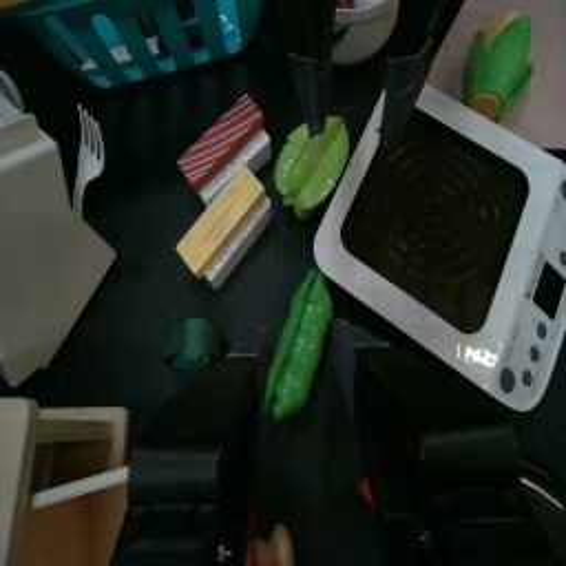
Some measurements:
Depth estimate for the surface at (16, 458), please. I'd say 14.1 centimeters.
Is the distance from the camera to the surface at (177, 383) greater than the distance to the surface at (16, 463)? Yes
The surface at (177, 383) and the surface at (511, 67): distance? Looks like 28.0 centimeters.
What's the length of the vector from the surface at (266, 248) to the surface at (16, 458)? They're about 16.1 centimeters apart.
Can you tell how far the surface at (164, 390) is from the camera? It's about 23.1 centimeters away.
